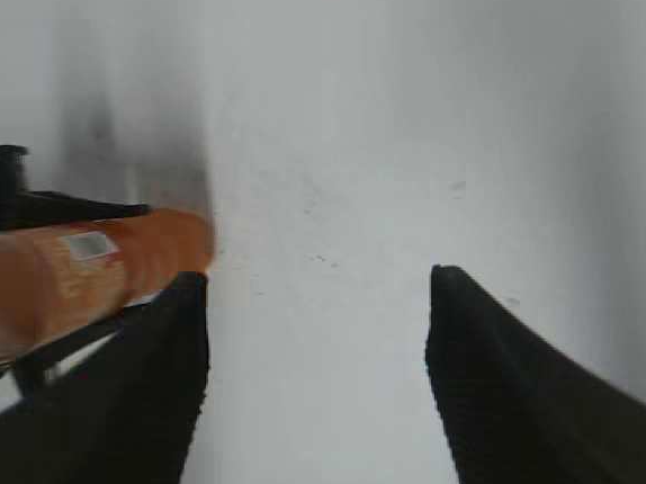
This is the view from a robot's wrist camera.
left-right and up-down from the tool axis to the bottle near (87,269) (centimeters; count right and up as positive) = -11.9, -8.2
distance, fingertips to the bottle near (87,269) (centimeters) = 20.9
